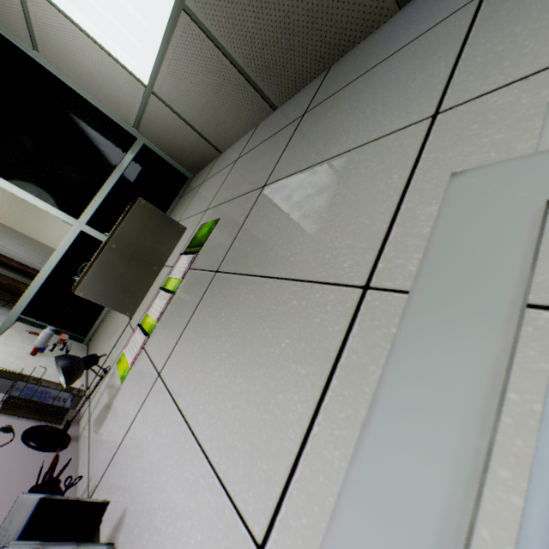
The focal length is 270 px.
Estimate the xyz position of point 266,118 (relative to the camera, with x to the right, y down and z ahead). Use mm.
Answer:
(-63, -1209, 2131)

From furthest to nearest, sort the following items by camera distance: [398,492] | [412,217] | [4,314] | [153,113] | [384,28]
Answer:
[4,314] → [153,113] → [384,28] → [412,217] → [398,492]

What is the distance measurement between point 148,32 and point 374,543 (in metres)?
2.73

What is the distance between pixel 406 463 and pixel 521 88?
0.71 m

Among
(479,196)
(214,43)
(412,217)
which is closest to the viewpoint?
(479,196)

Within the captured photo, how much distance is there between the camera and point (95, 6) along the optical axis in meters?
1.91

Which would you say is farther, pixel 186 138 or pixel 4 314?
pixel 4 314

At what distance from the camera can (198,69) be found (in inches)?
78.6

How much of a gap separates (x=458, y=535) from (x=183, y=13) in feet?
7.99

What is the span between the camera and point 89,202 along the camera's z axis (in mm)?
3027

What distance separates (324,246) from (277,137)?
1158mm

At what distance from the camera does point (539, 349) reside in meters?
0.33

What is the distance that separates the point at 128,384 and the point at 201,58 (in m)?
2.13

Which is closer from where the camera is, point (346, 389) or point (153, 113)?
point (346, 389)

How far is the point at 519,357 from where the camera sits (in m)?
0.34

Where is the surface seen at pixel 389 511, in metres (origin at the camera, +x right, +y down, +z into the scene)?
(0.14, 0.29, 0.34)

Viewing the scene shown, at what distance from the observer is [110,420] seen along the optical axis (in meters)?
1.27

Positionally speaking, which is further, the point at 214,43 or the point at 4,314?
the point at 4,314

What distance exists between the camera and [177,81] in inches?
86.7

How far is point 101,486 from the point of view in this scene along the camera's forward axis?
0.99 m

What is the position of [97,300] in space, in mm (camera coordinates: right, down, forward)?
(-1226, 181, 1900)

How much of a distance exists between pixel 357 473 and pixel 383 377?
0.45ft

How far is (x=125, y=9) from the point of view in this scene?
5.97 feet
